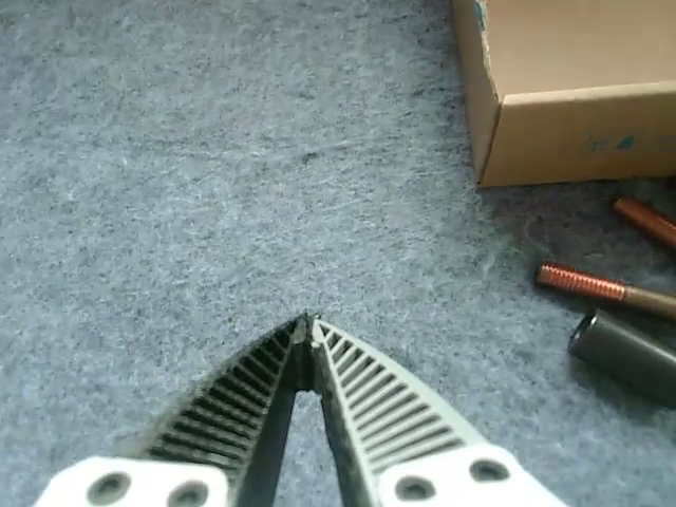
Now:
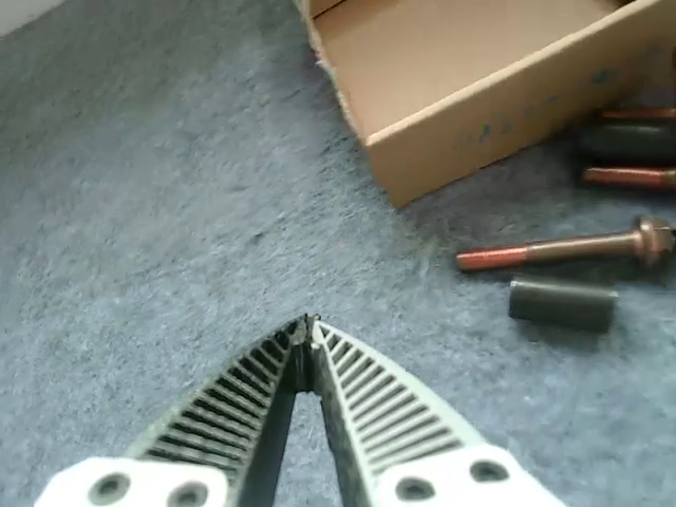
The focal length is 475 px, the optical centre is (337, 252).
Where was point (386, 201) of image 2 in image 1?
[467, 174]
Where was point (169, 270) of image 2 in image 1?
[195, 153]
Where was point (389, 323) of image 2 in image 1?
[429, 306]
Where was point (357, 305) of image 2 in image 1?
[399, 273]
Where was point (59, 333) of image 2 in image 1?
[43, 171]
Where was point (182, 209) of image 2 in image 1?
[232, 91]
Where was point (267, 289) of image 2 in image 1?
[303, 216]
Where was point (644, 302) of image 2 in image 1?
out of view
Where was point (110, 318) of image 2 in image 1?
[109, 175]
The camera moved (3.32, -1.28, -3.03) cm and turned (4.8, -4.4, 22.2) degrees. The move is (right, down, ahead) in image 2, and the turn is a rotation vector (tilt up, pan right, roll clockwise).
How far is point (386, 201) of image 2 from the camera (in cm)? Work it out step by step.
In image 1: (467, 174)
Lens distortion: small
With the camera's turn undone = (467, 174) rotated by (-4.8, 4.4, -22.2) degrees = (472, 162)
Disparity in x = 472 - 386 = 86 px
Pixels from centre = 472 - 337 = 135 px
Depth = (focal length · move right - pixels from centre · move ahead) / disparity = (475 · 3.32 - 135 · (-3.03)) / 86 = (1577 - (-409.05)) / 86 = 1986.05 / 86 = 23.1 cm
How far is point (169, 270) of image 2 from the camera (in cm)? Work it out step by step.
In image 1: (195, 153)
Lens distortion: small
With the camera's turn undone = (195, 153) rotated by (-4.8, 4.4, -22.2) degrees = (216, 247)
Disparity in x = 216 - 169 = 47 px
Pixels from centre = 216 - 337 = -121 px
Depth = (focal length · move right - pixels from centre · move ahead) / disparity = (475 · 3.32 - (-121) · (-3.03)) / 47 = (1577 - 366.63) / 47 = 1210.37 / 47 = 25.8 cm
